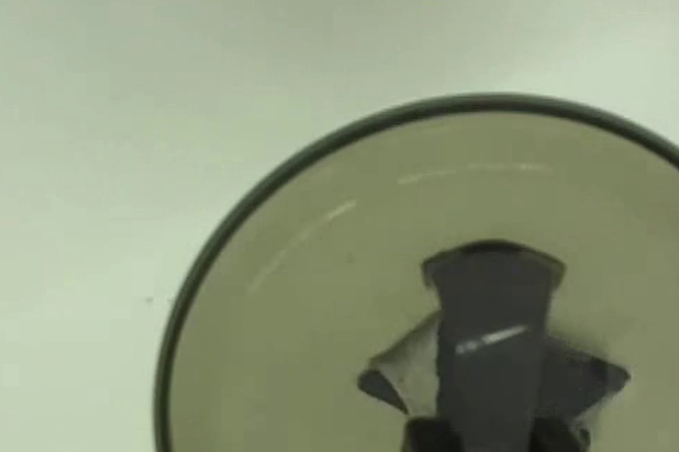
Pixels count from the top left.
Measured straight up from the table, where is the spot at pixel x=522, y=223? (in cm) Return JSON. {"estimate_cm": 10.4}
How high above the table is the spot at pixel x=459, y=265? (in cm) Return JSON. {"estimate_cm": 10.9}
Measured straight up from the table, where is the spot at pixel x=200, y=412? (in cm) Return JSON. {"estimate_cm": 11.8}
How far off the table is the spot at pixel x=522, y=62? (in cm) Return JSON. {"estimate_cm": 0.0}
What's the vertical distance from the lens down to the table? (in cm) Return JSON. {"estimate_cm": 24.6}
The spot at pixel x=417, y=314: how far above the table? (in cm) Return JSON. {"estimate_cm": 11.1}
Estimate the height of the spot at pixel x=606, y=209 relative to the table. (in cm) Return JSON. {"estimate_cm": 10.2}
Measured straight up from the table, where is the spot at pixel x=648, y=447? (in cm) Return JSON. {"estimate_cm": 12.2}
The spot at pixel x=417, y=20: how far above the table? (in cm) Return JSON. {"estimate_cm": 0.0}
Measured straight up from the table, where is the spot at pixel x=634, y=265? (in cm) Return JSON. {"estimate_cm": 10.6}
